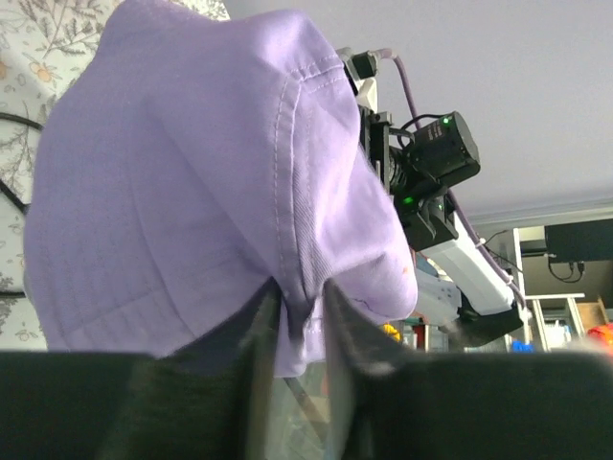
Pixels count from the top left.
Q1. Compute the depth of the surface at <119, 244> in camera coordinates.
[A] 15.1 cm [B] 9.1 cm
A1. A

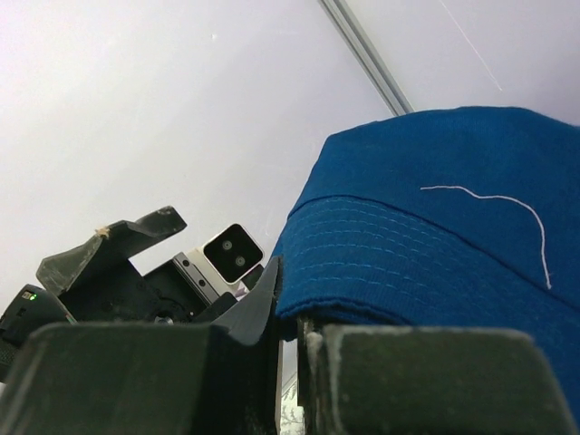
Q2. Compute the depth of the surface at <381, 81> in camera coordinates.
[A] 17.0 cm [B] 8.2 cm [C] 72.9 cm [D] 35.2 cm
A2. C

